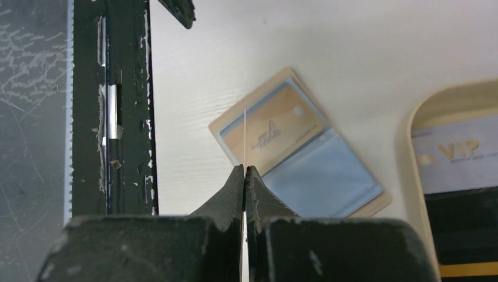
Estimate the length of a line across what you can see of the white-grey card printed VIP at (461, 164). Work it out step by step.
Physical size ≈ 5.5 cm
Edges: (454, 123), (466, 189)
Size in the image = √((466 − 454)² + (189 − 123)²) = 67 px
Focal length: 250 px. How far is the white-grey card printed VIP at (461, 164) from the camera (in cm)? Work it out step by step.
Distance = focal length × physical size / size in the image = 250 × 5.5 / 67 = 20.5 cm
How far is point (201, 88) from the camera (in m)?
0.284
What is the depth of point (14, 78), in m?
0.364
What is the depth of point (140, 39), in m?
0.318
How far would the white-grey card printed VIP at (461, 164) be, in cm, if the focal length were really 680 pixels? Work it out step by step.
Distance = focal length × physical size / size in the image = 680 × 5.5 / 67 = 55.8 cm
